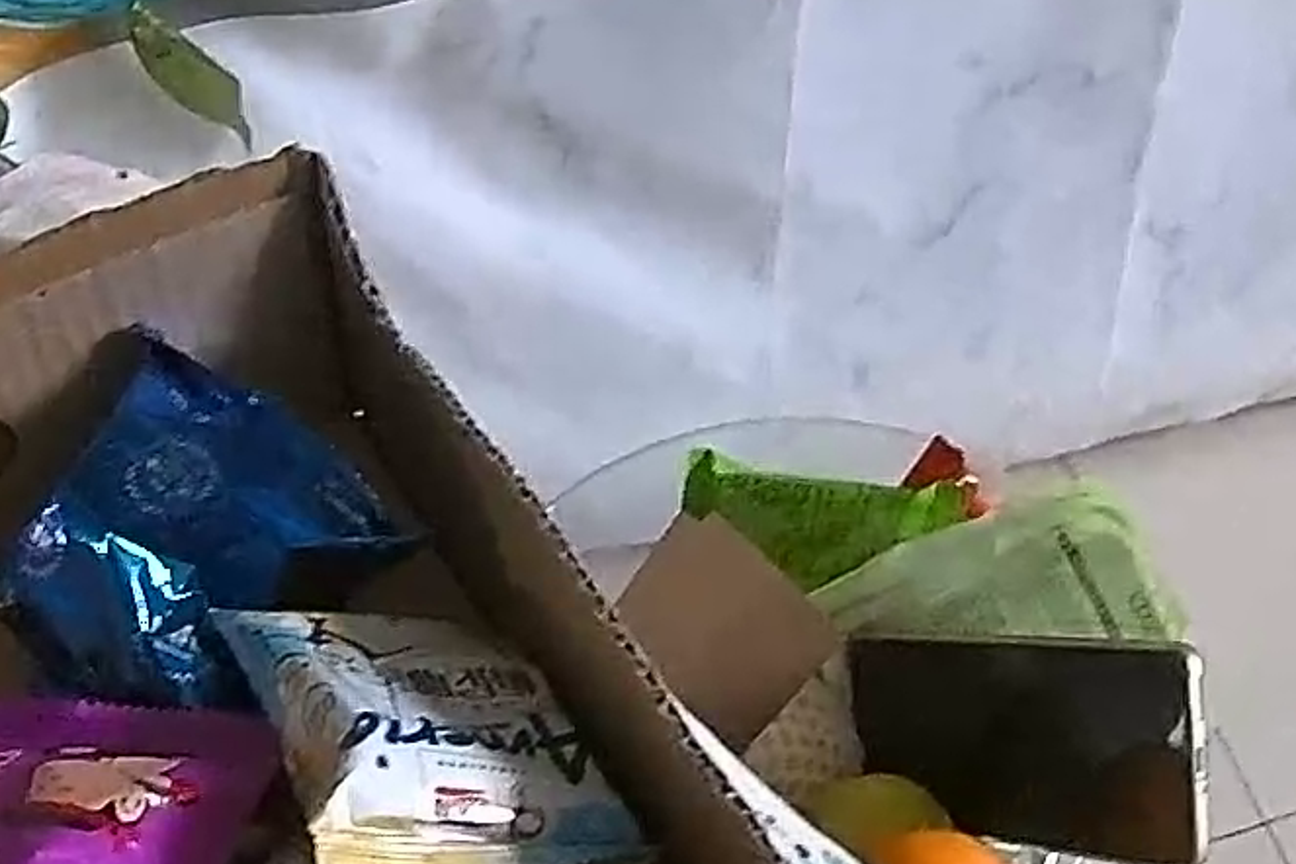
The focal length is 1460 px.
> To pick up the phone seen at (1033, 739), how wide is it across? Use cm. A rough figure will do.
Approx. 7 cm.
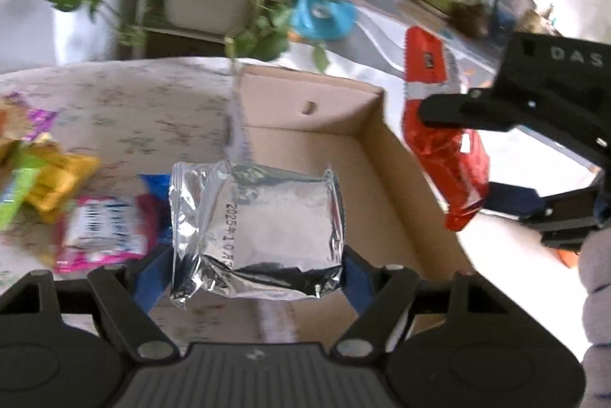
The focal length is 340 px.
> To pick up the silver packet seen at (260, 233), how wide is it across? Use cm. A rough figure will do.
Approx. 7 cm.
